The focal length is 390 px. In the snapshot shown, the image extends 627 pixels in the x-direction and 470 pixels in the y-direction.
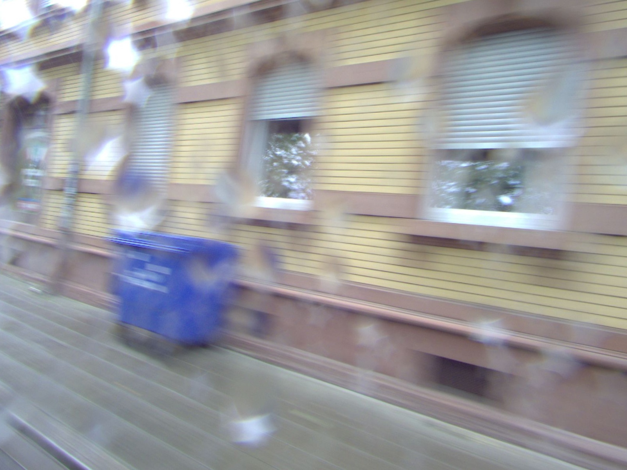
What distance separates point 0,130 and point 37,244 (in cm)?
232

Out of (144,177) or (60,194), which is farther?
(60,194)

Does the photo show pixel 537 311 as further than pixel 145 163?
No

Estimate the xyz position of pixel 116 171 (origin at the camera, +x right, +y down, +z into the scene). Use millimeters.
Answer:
(-3239, -1000, 6272)

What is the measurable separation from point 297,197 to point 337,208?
0.97 m

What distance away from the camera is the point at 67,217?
6.68m

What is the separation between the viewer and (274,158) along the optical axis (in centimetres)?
550

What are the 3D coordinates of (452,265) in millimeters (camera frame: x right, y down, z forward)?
(1308, 282, 3698)

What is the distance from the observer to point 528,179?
24.2 ft

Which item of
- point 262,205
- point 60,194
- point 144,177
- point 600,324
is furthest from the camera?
point 60,194

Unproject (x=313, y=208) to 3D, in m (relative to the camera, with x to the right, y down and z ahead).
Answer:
(0.00, -0.30, 4.45)

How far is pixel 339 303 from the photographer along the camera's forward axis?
4088 mm

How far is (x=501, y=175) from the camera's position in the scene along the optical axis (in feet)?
24.9

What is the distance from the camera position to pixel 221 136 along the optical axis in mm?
5248

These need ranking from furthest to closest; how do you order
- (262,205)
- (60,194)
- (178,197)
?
(60,194) > (178,197) > (262,205)

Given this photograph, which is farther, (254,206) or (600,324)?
(254,206)

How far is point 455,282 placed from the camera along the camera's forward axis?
144 inches

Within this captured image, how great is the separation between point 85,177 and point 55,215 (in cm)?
98

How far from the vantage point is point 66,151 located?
6.98m

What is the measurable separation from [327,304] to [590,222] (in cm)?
243

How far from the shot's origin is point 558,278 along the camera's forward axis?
3281mm

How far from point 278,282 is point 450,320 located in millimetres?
1952

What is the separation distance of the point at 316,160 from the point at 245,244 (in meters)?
1.37
